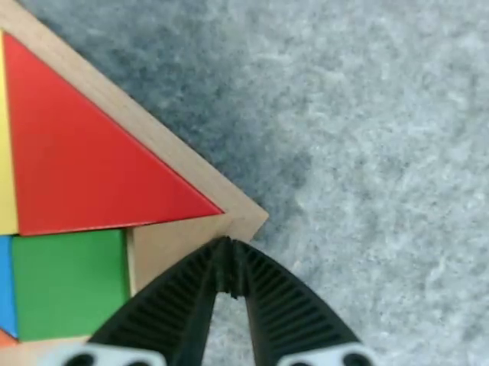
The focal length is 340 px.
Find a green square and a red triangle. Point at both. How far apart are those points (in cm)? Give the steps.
Green square: at (70, 276), depth ≈ 11.5 cm
Red triangle: at (85, 177), depth ≈ 11.6 cm
Gap across the image ≈ 3.3 cm
Depth gap = 11.6 − 11.5 = 0.1 cm
Total distance = √(gap across the image² + depth gap²) = √(3.3² + 0.1²) = 3.3 cm
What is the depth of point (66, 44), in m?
0.116
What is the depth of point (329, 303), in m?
0.131
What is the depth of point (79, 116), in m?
0.116
